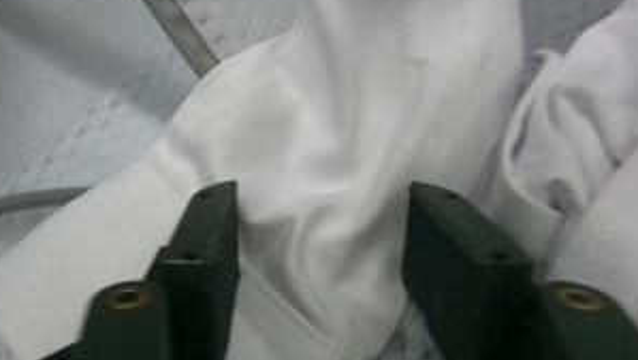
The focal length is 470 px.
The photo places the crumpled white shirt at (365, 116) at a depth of 10.4 centimeters.
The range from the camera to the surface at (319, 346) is 8.8 centimeters.
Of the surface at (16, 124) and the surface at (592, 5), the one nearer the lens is the surface at (16, 124).
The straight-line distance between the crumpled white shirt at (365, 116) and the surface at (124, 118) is 8.0 centimeters.
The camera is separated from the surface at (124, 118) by 14.0 centimeters.
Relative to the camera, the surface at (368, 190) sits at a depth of 9.5 centimeters.
